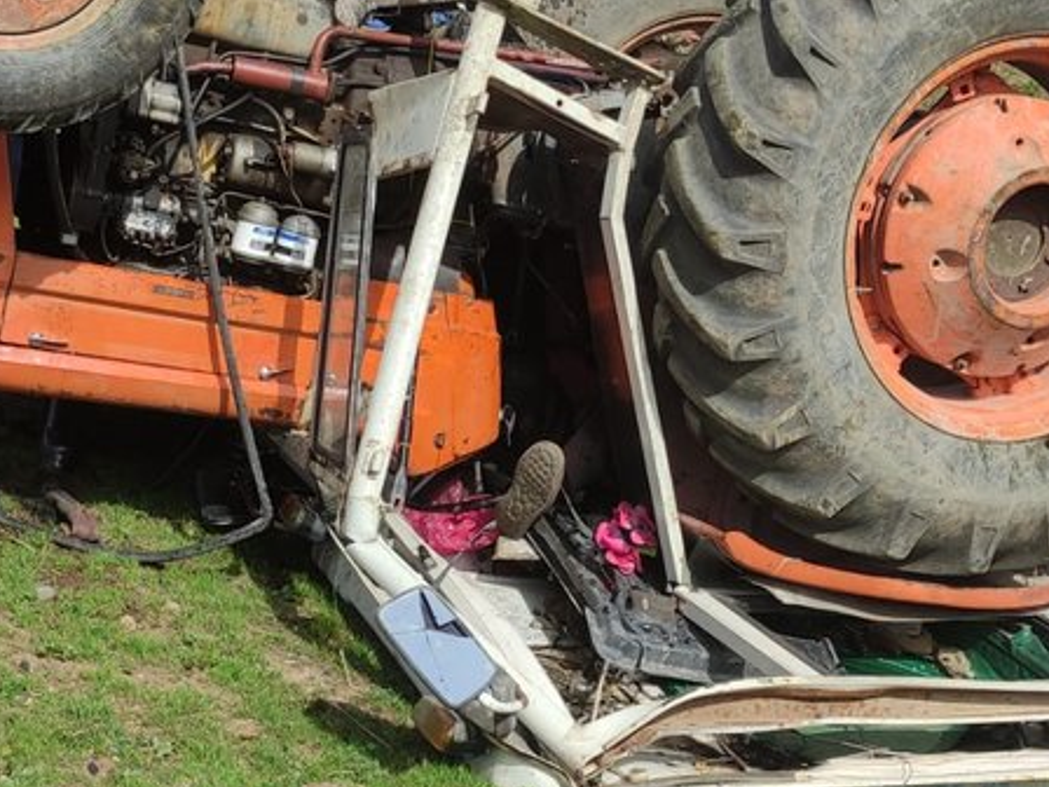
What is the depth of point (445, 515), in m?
5.059
